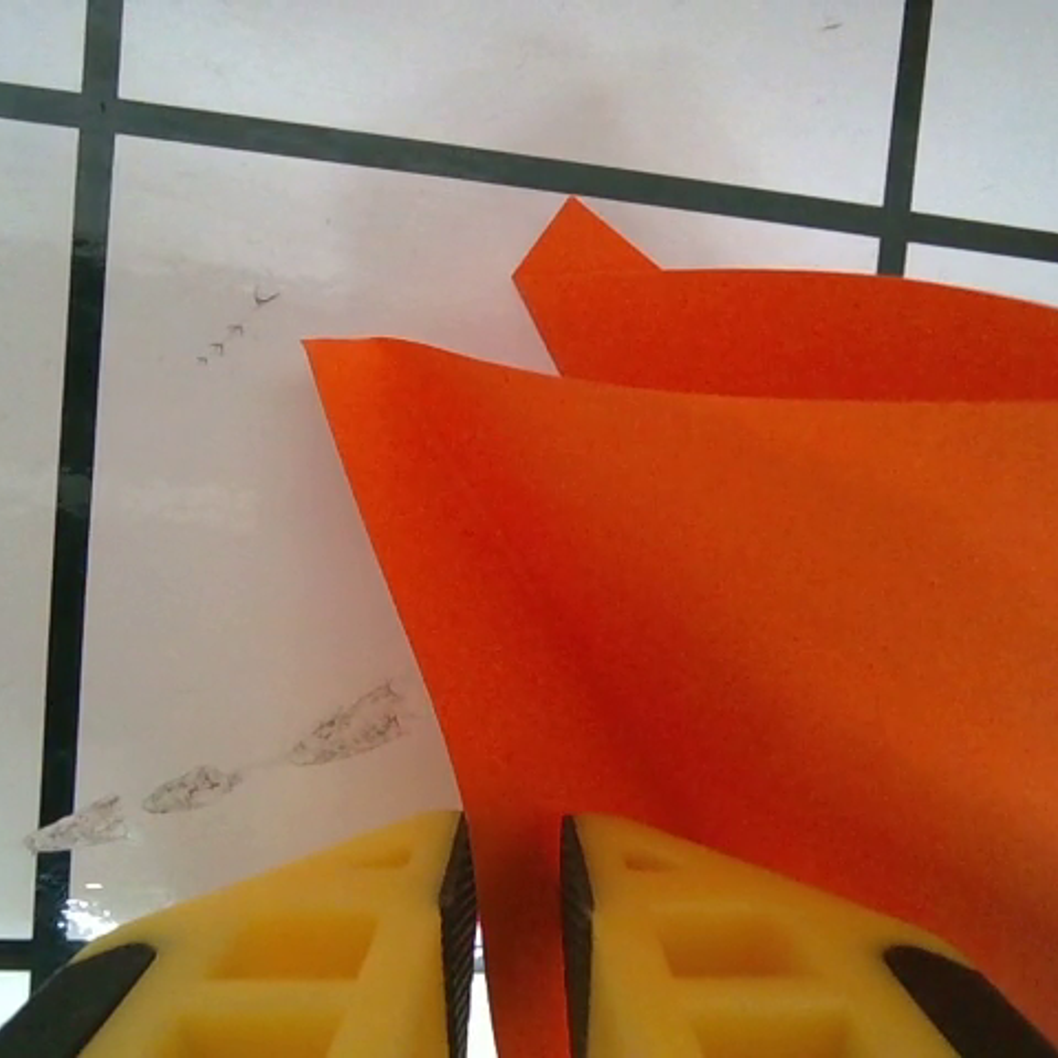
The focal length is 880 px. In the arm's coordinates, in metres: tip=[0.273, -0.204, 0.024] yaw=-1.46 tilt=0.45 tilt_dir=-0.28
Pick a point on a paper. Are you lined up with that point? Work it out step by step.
Paper: at (799, 618)
Where the gripper would land: (495, 797)
Offset right in the picture ≈ 0.040 m
Offset up in the picture ≈ 0.022 m
Picture right, in the arm's axes = (cos(yaw), sin(yaw)) = (cos(-1.46), sin(-1.46)) = (0.111, -0.994)
Picture up, in the arm's axes = (-sin(yaw), cos(yaw)) = (0.994, 0.111)
Move = offset right × picture right + offset up × picture up = 0.040 × (0.111, -0.994) + 0.022 × (0.994, 0.111) = (0.026, -0.037) m
Target = tip + move = (0.273, -0.204) + (0.026, -0.037) = (0.299, -0.241) m
Length of the move = √(0.026² + (-0.037)²) = 0.045 m
Lined up (within 0.02 m)? 0.045 ≥ 0.02, so no
